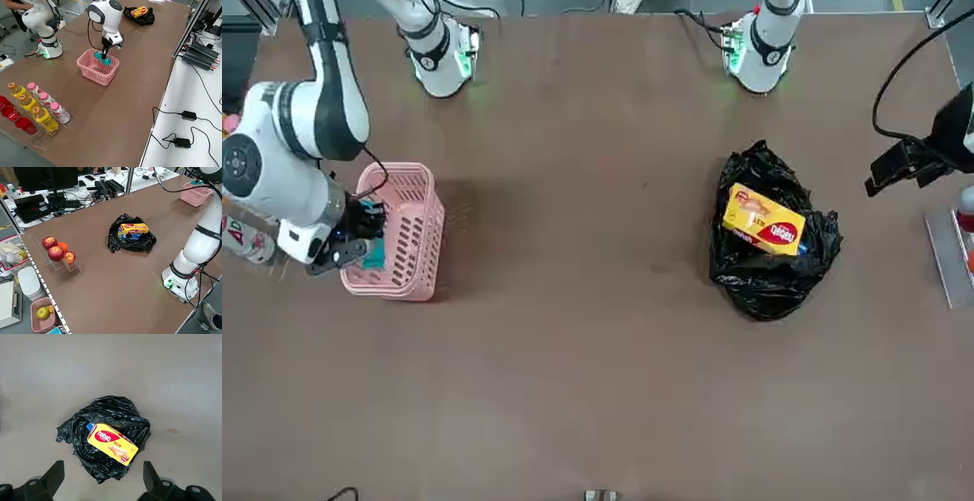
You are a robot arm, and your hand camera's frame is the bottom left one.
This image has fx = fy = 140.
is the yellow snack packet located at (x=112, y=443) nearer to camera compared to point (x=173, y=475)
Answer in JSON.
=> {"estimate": true}
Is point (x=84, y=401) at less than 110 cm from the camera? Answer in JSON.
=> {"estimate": true}
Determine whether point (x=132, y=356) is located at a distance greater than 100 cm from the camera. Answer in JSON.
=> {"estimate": false}
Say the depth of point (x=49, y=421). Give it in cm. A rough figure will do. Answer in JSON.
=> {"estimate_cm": 61}
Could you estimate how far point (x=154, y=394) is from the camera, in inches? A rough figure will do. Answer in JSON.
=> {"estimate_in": 24}
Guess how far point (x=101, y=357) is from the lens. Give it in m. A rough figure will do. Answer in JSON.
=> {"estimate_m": 0.56}
